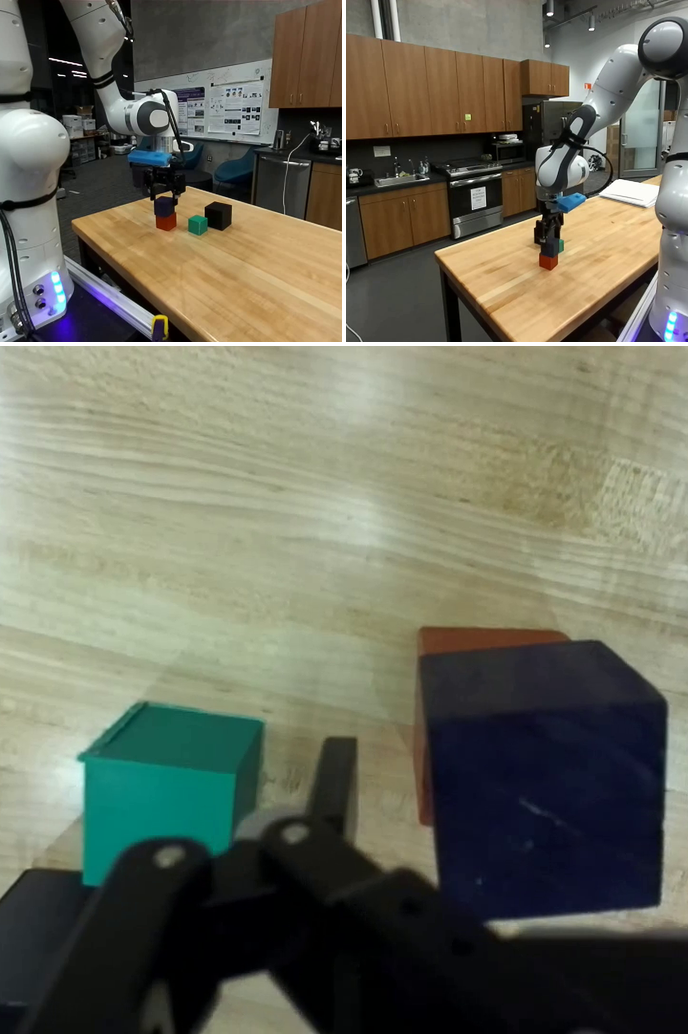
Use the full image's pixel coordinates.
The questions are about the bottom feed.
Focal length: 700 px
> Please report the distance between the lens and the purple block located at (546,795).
14.2 centimetres
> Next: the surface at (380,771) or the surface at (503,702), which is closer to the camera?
The surface at (503,702)
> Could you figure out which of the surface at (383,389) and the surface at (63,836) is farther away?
The surface at (63,836)
